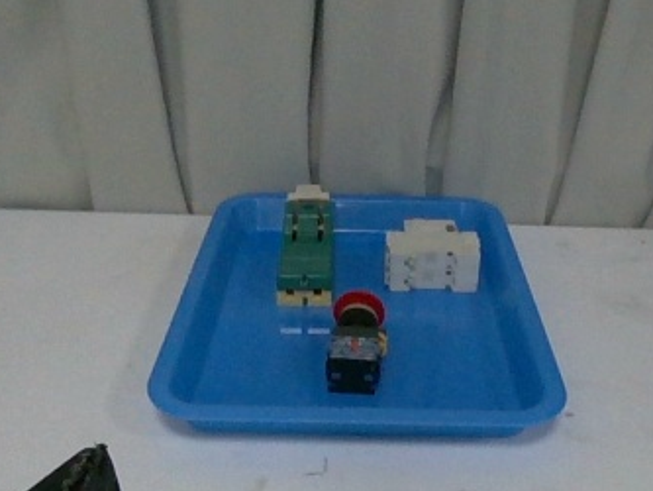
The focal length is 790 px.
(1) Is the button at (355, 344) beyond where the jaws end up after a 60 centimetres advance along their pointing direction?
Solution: no
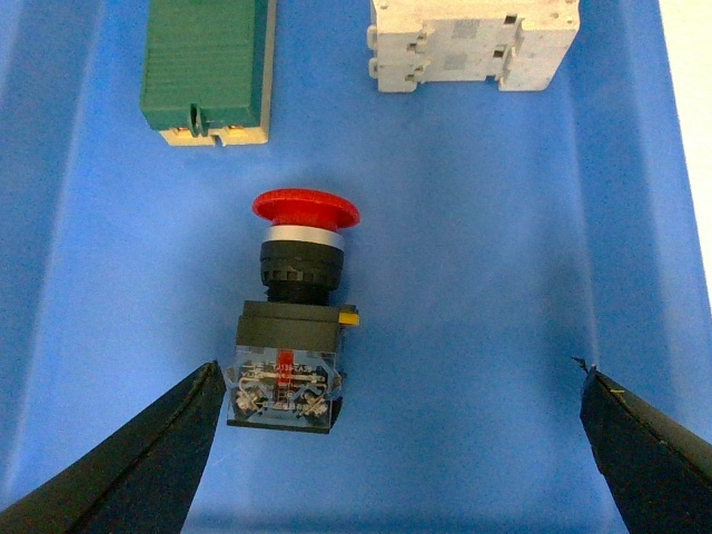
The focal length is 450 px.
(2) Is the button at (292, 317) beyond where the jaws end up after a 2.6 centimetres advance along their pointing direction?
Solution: yes
